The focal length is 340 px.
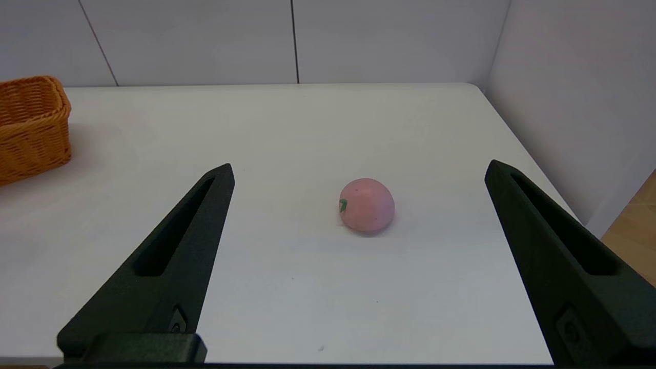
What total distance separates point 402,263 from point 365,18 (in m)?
0.49

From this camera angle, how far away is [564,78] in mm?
477

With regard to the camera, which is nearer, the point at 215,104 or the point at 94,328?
the point at 94,328

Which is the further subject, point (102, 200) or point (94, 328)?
point (102, 200)

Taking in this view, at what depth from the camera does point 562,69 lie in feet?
1.57

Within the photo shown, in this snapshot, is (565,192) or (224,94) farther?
(224,94)

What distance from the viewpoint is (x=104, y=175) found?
20.14 inches

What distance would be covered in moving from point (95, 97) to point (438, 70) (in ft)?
2.49

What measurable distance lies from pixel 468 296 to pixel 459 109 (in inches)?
17.00

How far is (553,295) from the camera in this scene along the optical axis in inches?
3.19

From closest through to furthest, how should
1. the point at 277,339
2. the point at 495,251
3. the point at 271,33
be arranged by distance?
the point at 277,339 → the point at 495,251 → the point at 271,33

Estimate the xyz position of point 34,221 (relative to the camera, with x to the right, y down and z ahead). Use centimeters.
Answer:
(-37.0, 3.5, 44.1)

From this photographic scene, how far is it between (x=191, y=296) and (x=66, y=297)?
1.205ft

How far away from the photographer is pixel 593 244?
0.08 m

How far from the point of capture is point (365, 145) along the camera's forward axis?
548mm

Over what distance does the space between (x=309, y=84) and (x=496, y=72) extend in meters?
0.39

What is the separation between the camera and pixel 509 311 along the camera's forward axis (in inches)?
12.93

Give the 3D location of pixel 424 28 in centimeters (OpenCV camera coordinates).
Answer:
(25.0, -33.1, 63.4)

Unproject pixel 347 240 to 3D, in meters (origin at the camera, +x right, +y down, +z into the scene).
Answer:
(0.060, 0.054, 0.406)

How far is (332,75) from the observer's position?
27.77 inches

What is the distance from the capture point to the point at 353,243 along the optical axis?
1.321 ft

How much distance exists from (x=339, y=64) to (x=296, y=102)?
12.5 cm

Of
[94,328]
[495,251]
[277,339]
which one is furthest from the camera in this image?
[495,251]
